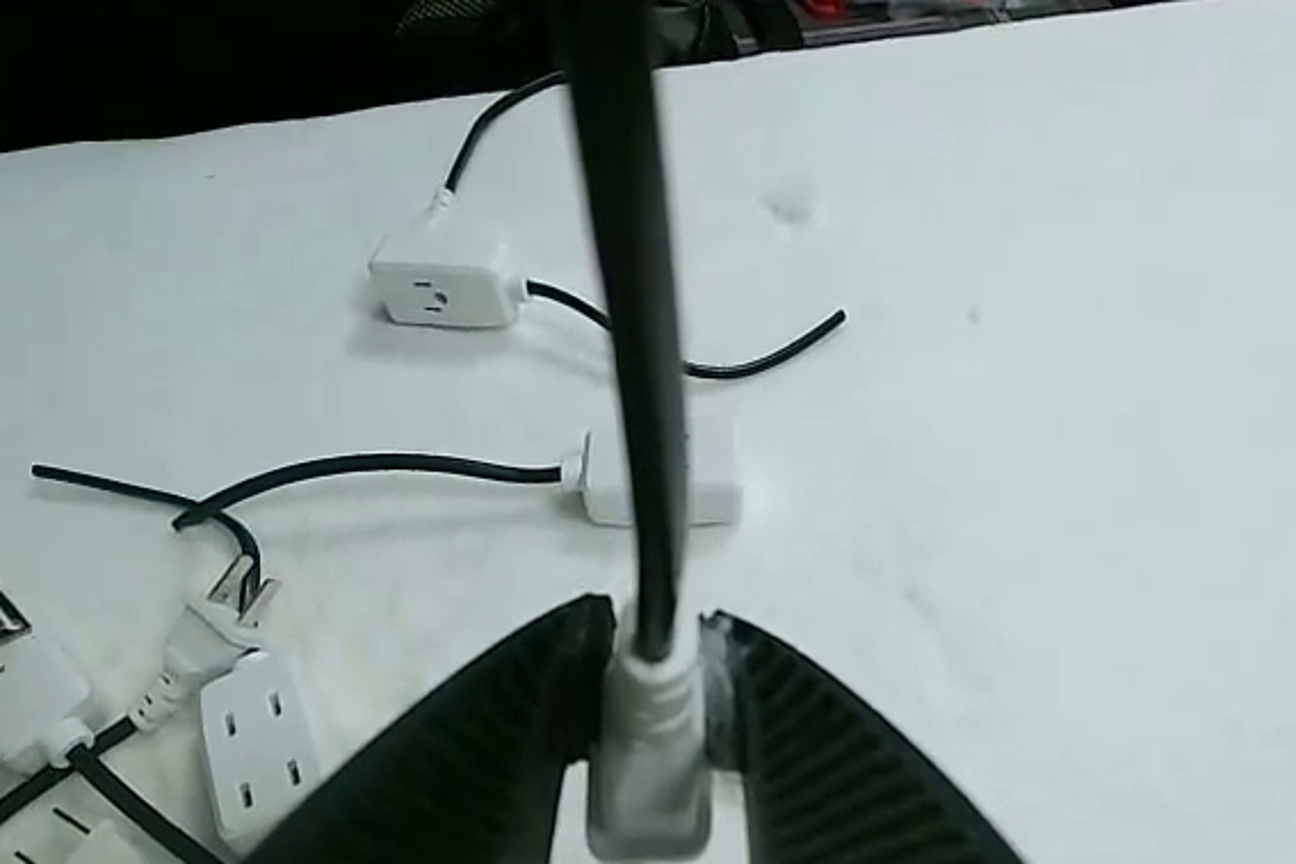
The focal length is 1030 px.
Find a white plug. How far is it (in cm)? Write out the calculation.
Position in the image: (642, 776)
Opposite edges: (601, 735), (705, 741)
Span in pixels = sqrt((705 - 601)^2 + (741 - 735)^2) = 104 px
True span: about 1.2 cm
Distance from the camera = focal length * true span / span in pixels = 1030 * 1.2 / 104 = 11.9 cm
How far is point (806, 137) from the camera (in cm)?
44.2
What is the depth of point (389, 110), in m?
0.476
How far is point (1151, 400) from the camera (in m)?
0.339
